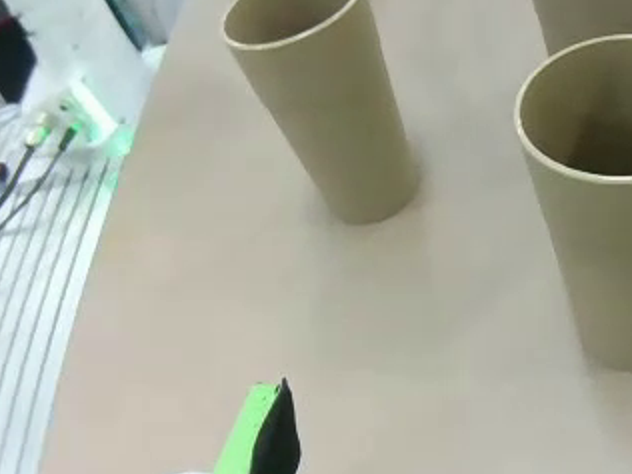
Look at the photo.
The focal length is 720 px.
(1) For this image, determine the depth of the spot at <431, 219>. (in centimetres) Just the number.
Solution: 46.4
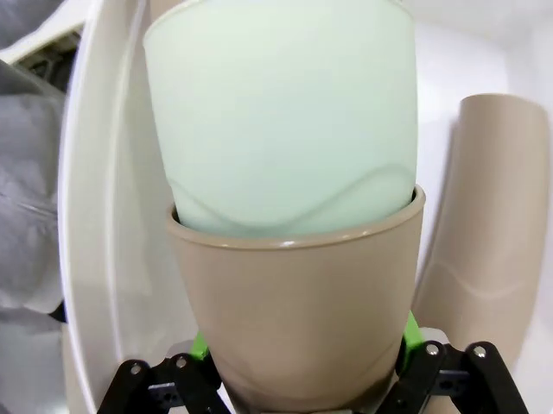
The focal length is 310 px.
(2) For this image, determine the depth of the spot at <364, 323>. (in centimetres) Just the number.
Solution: 7.7
